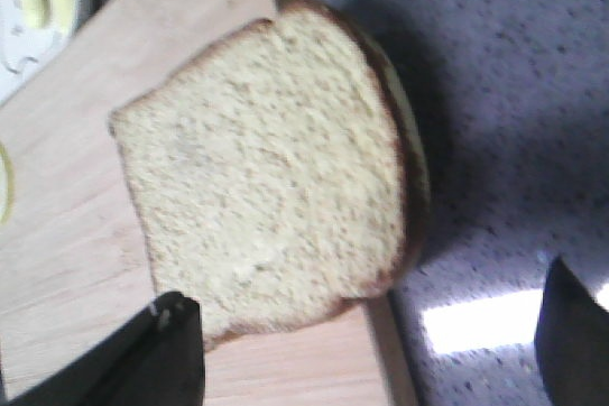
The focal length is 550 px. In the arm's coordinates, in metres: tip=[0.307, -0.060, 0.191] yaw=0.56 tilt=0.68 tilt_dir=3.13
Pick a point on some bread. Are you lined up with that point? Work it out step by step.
Bread: pixel (276, 173)
Spot straight below the gripper: (510, 266)
Offset right in the image ≈ -0.073 m
Offset up in the image ≈ 0.033 m
Image right, in the arm's axes = (cos(yaw), sin(yaw)) = (cos(0.56), sin(0.56)) = (0.847, 0.531)
Image up, in the arm's axes = (-sin(yaw), cos(yaw)) = (-0.531, 0.847)
Move = offset right × image right + offset up × image up = -0.073 × (0.847, 0.531) + 0.033 × (-0.531, 0.847) = (-0.079, -0.011) m
Target = tip + move = (0.307, -0.060) + (-0.079, -0.011) = (0.228, -0.071) m
Length of the move = √((-0.079)² + (-0.011)²) = 0.080 m
Lined up (within 0.02 m)? 0.080 ≥ 0.02, so no
